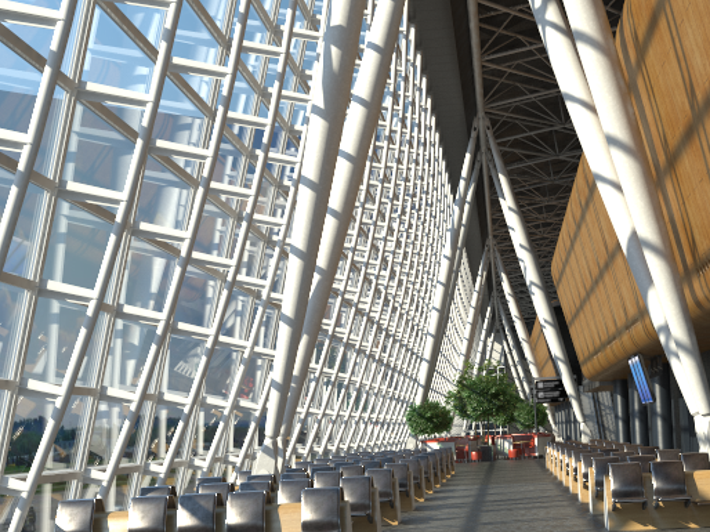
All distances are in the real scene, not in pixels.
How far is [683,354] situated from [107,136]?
1003 cm

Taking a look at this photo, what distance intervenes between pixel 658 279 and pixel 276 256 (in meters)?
6.57

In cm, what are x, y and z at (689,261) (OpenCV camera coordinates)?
(536, -6, 1950)

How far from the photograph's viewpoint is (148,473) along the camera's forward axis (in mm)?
18725

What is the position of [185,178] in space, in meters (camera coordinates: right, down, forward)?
(-2.51, -1.27, 18.44)

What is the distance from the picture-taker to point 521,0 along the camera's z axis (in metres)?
46.0

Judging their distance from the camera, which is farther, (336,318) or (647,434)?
(647,434)

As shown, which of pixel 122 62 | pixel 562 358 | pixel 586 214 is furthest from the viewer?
pixel 562 358

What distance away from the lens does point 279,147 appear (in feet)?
80.5

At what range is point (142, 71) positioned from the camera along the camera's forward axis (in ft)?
52.9

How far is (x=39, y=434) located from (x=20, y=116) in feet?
13.0

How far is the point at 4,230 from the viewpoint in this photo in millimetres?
10877

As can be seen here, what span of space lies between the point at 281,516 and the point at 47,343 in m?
3.63

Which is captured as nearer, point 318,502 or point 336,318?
point 318,502

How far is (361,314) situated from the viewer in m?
40.1

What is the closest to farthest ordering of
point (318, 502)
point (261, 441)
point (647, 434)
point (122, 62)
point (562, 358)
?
1. point (318, 502)
2. point (122, 62)
3. point (261, 441)
4. point (647, 434)
5. point (562, 358)

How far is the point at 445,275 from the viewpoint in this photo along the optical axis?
52261 mm

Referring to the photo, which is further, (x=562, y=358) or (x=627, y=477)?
(x=562, y=358)

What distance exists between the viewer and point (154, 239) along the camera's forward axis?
57.2 ft

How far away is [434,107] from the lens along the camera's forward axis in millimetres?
48671

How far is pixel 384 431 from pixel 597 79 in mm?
32635

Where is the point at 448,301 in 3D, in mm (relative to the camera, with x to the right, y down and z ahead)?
(4262, 1660, 55719)

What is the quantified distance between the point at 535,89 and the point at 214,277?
37575 millimetres
